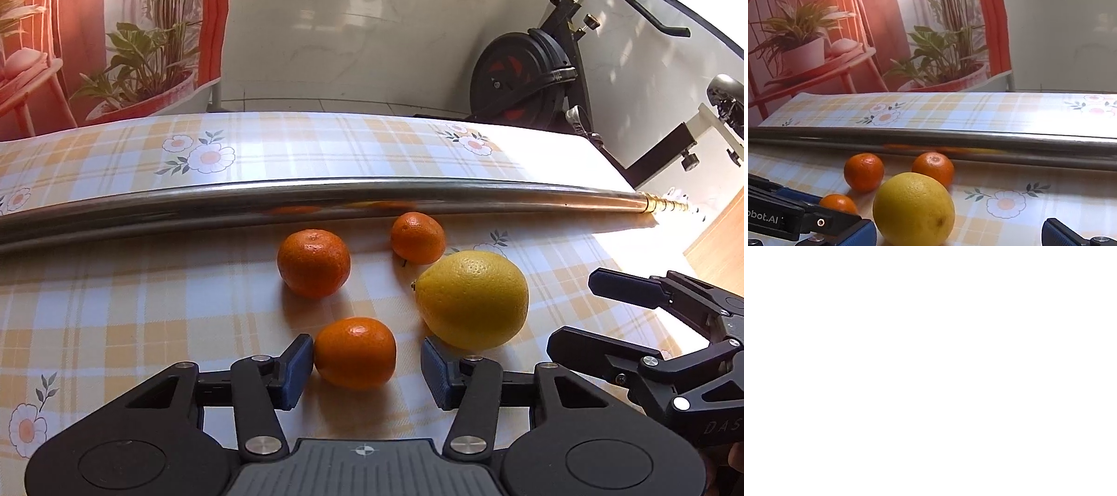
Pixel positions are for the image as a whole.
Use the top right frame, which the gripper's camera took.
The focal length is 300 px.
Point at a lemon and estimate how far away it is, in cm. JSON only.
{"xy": [913, 212], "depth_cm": 18.2}
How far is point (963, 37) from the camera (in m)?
0.993
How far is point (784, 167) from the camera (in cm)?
34.1
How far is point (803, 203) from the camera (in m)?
0.168
